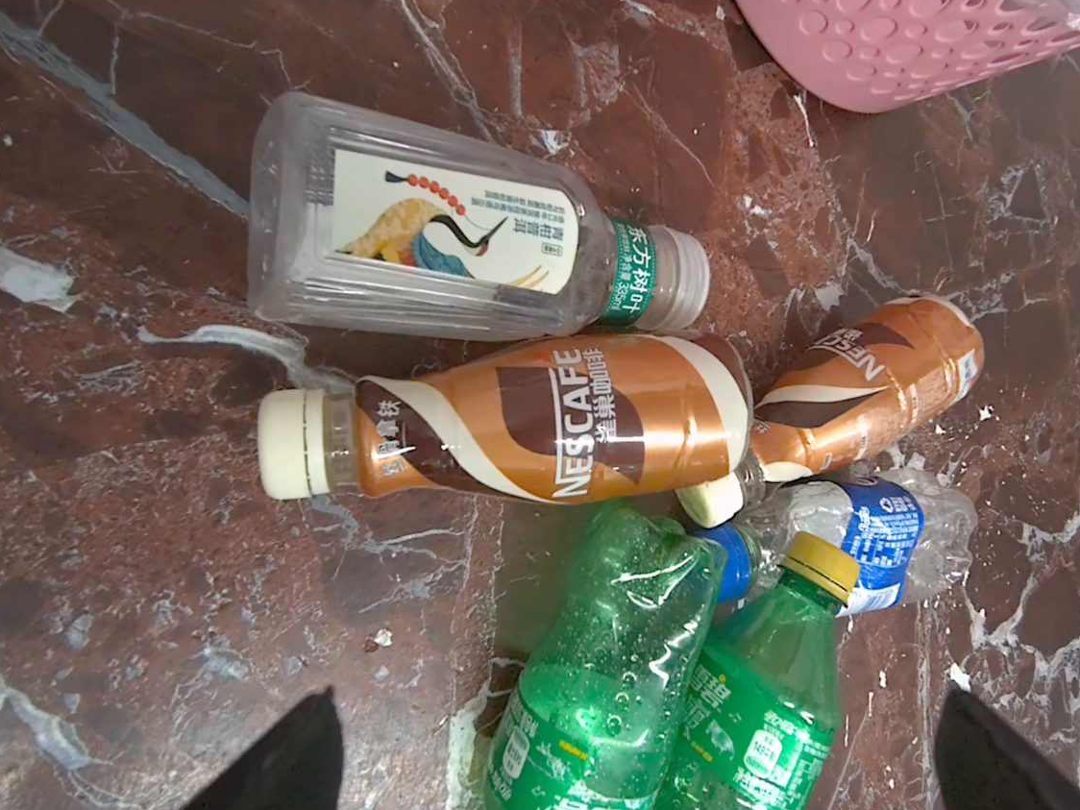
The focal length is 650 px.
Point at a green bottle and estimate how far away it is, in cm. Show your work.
Pixel: (579, 756)
Endpoints: (509, 707), (666, 767)
Size in pixels = sqrt((666 - 509)^2 + (767 - 707)^2) = 168 px
Physical size: about 5.8 cm
Depth = focal length * physical size / size in pixels = 650 * 5.8 / 168 = 22.4 cm
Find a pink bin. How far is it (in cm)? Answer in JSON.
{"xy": [887, 27], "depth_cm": 29.0}
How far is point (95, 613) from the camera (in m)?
0.194
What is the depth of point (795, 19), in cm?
31.2
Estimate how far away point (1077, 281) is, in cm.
49.9
